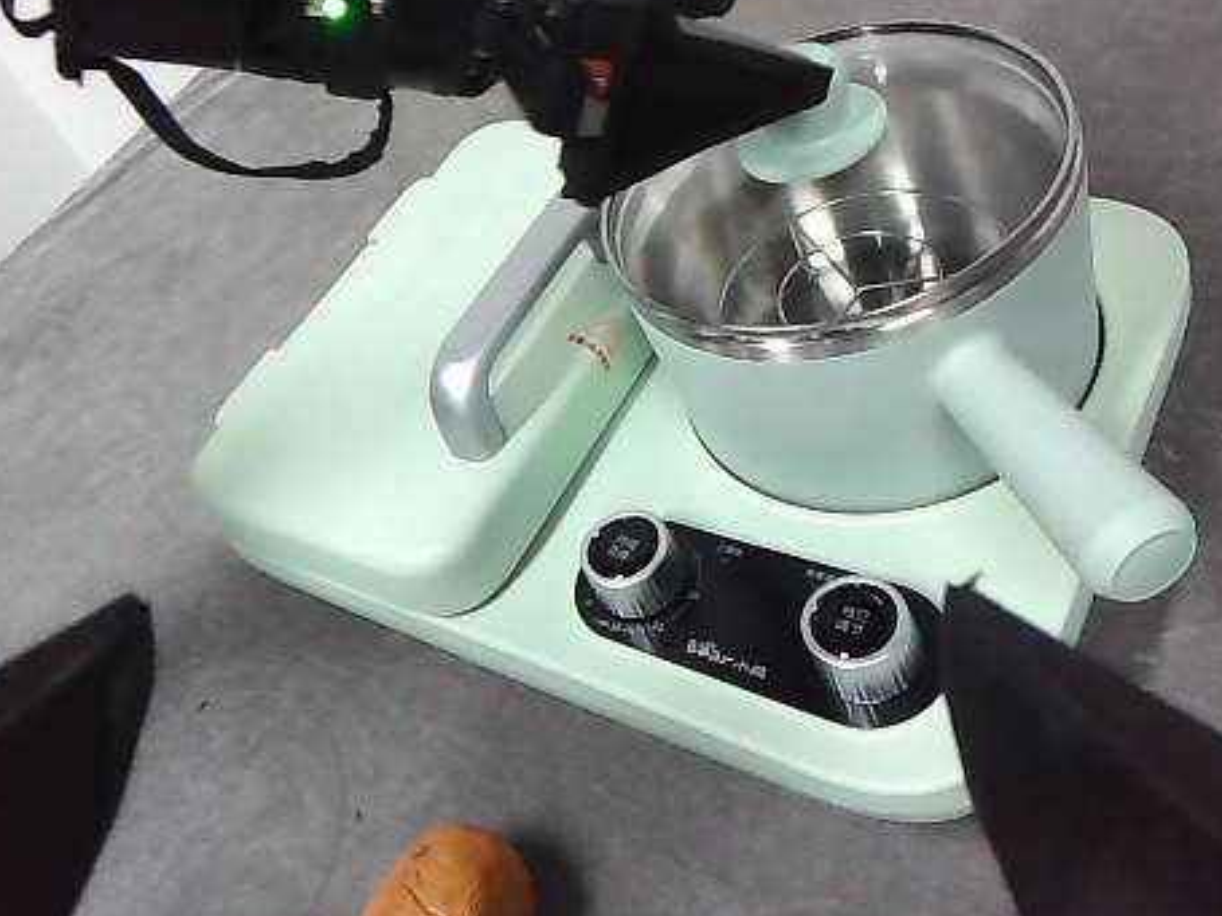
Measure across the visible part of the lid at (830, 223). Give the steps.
Real size ~ 15.1 cm
Opposite edges: (681, 338), (1043, 60)
Apparent size = sqrt((1043 - 681)**2 + (338 - 60)**2) = 456 px
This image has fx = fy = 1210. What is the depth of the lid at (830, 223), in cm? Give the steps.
Distance from the camera = focal length * real size / apparent size = 1210 * 15.1 / 456 = 40.1 cm
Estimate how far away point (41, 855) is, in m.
0.100
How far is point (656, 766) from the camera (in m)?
0.443
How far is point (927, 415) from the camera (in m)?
0.377
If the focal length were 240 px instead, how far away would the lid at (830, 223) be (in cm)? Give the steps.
Distance from the camera = focal length * real size / apparent size = 240 * 15.1 / 456 = 7.9 cm
